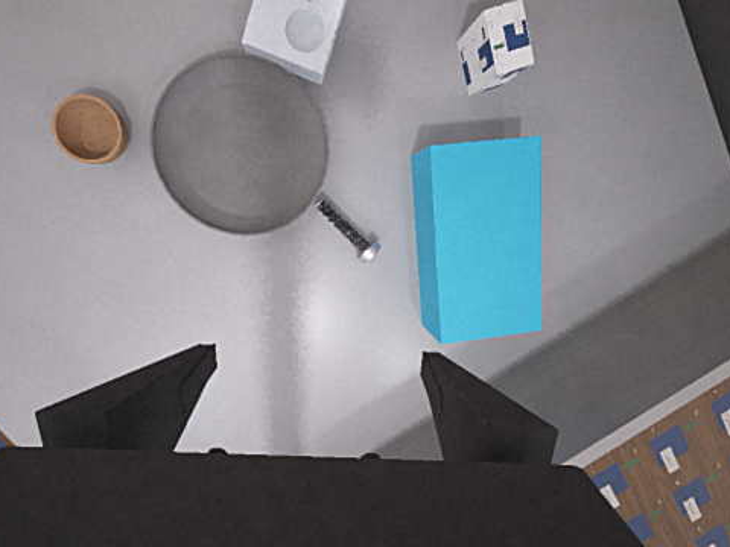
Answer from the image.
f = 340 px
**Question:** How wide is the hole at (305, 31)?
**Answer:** ~4.9 cm

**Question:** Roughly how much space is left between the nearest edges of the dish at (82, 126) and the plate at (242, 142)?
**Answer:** ~2.8 cm

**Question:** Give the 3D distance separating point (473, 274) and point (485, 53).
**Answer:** ~27.4 cm

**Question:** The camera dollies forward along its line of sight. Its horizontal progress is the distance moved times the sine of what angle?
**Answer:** ~13 degrees

